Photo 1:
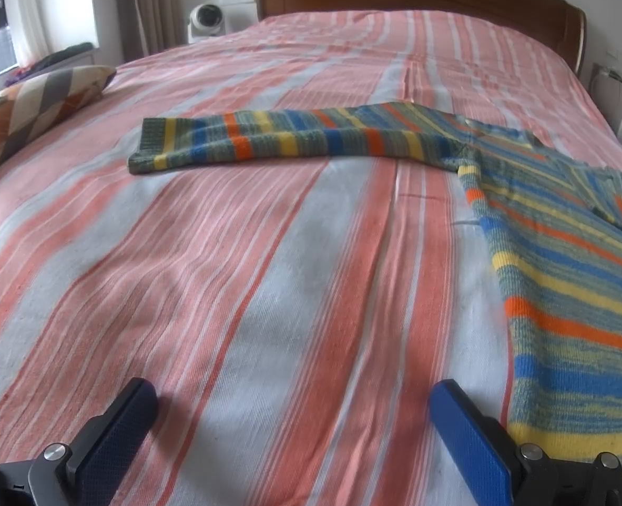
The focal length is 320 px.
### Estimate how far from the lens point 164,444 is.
~8.0 cm

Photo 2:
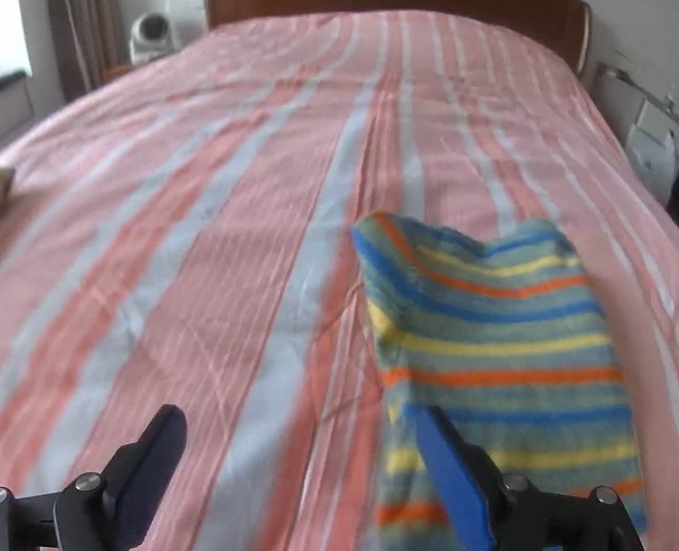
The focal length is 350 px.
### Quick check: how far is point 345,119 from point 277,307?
~34.2 cm

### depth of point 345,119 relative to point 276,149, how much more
~9.3 cm

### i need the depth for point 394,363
~18.4 cm

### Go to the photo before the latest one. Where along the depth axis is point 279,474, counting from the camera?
~7.7 cm

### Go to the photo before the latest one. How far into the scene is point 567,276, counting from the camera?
~13.6 cm

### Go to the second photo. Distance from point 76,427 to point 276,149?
~31.9 cm

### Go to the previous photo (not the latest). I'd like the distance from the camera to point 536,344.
~10.3 cm

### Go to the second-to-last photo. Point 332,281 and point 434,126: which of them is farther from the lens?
point 434,126

